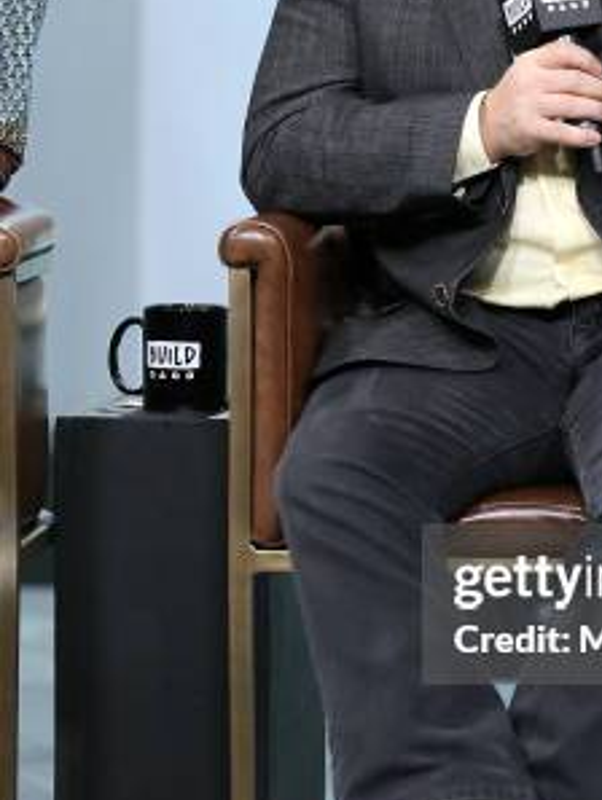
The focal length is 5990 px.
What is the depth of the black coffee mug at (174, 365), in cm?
660.9
